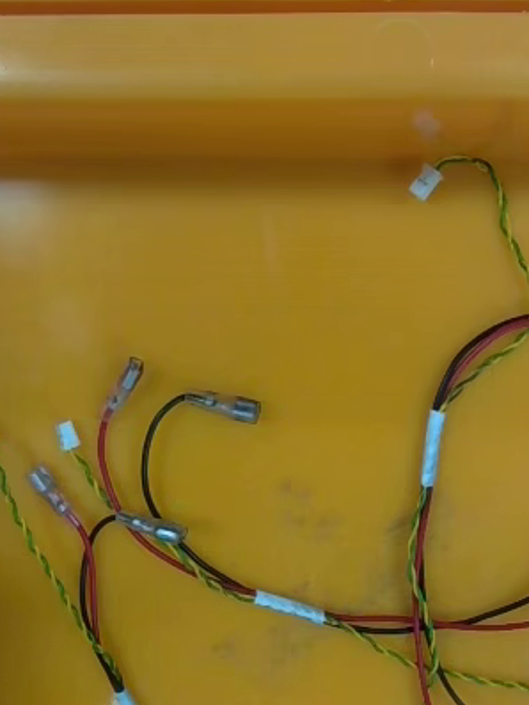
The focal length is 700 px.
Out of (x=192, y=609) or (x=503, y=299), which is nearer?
(x=503, y=299)

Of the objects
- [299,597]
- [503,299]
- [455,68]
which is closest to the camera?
[455,68]

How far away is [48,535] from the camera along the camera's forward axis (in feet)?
0.737

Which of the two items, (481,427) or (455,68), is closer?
(455,68)

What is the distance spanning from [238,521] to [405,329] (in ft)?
0.260

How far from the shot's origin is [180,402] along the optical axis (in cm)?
21.5

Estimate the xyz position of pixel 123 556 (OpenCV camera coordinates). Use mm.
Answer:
(-46, 66, 225)

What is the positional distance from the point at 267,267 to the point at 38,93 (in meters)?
0.082

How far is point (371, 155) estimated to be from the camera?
0.195 metres

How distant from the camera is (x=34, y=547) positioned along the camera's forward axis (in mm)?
226

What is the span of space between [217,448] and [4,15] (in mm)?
124

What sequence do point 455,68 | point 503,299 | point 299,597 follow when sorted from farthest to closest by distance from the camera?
1. point 299,597
2. point 503,299
3. point 455,68

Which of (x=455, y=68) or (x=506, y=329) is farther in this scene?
(x=506, y=329)

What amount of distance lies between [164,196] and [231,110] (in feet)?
0.205

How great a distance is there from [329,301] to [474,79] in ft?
0.272

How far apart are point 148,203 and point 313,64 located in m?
0.082

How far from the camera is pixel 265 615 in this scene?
224 millimetres

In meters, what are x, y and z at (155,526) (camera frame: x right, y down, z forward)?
(-0.034, 0.054, 0.214)

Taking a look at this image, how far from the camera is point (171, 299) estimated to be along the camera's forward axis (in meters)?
0.210

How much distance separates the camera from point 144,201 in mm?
206

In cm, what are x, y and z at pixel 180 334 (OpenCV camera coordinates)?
(-2.5, -0.5, 21.1)

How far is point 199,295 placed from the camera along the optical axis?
0.209 meters

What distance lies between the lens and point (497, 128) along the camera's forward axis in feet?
0.524
